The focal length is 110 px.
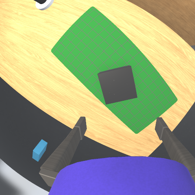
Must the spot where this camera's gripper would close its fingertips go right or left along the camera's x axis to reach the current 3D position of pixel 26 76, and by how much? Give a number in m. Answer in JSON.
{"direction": "left", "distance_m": 0.376}

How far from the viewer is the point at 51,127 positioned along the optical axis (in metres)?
1.691

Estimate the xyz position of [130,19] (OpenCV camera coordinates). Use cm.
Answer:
(11.0, -28.7, 33.7)

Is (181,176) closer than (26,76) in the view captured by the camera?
Yes

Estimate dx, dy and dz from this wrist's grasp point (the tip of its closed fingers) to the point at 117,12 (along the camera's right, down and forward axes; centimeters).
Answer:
(3.3, -34.8, 20.1)

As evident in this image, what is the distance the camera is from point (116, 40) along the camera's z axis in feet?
1.216

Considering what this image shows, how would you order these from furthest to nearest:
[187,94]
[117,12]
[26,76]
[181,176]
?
[26,76]
[187,94]
[117,12]
[181,176]

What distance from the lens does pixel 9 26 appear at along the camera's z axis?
0.409m

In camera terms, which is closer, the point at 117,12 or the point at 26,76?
the point at 117,12

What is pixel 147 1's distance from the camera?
477 millimetres

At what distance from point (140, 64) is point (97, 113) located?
263mm

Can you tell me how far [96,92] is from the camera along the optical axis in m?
0.445

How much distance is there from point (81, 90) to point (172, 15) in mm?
678

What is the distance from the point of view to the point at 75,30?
1.244ft

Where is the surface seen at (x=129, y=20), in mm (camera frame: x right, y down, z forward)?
(107, -283, 339)

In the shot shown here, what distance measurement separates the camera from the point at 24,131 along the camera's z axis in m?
1.871

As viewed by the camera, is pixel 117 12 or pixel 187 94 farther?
pixel 187 94

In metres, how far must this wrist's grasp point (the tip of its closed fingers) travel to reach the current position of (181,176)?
0.108

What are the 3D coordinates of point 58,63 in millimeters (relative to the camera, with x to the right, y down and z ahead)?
(-162, -134, 435)

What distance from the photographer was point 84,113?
1.592 feet

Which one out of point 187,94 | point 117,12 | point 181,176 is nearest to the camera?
point 181,176

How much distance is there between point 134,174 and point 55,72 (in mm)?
477

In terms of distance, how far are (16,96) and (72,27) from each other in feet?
5.955

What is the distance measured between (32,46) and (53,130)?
153.6 cm

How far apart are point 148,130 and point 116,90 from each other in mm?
258

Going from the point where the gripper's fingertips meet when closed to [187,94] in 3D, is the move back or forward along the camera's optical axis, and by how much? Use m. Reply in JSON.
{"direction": "forward", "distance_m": 0.249}

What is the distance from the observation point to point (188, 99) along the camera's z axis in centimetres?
39.0
